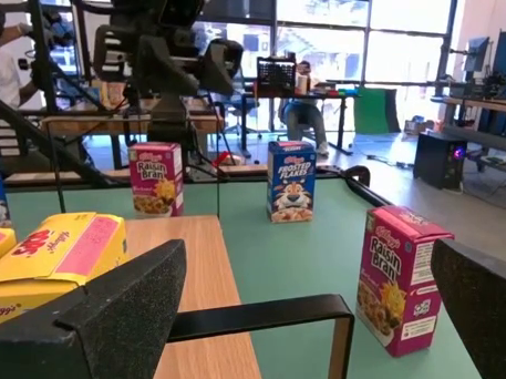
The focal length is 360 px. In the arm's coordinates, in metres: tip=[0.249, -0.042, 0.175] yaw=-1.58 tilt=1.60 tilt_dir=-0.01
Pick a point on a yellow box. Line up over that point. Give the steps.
Yellow box: pixel (72, 249)
Going straight down, the gripper lands at: (314, 304)
Gap right in the image ≈ -0.100 m
Gap up in the image ≈ 0.041 m
Image right, in the arm's axes = (cos(yaw), sin(yaw)) = (cos(-1.58), sin(-1.58)) = (-0.009, -1.000)
Image up, in the arm's axes = (-sin(yaw), cos(yaw)) = (1.000, -0.009)
Move = gap right × image right + gap up × image up = -0.100 × (-0.009, -1.000) + 0.041 × (1.000, -0.009) = (0.042, 0.100) m
Goal = tip + move = (0.249, -0.042) + (0.042, 0.100) = (0.291, 0.058) m
Length of the move = √(0.042² + 0.100²) = 0.108 m
Lined up before the move (within 0.02 m)? 0.108 ≥ 0.02, so no
